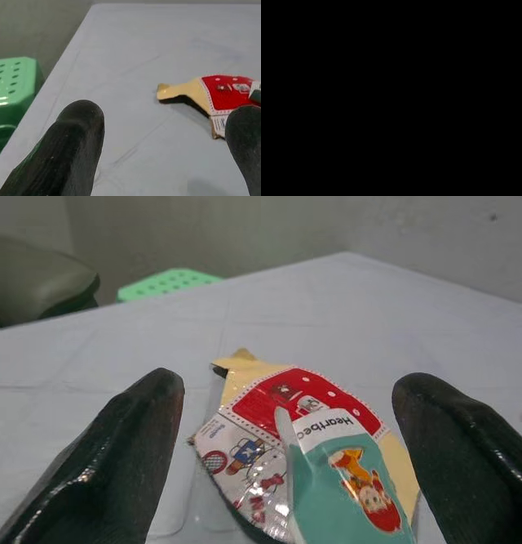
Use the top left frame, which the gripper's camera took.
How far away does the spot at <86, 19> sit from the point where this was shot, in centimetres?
70.3 centimetres.
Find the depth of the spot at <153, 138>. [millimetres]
264 millimetres.
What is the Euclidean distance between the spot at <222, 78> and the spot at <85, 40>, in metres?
0.285 metres.
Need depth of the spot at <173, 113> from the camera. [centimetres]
29.9 centimetres.
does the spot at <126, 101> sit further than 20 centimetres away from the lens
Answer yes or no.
Yes.
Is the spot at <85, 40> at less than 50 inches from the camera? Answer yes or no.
Yes.
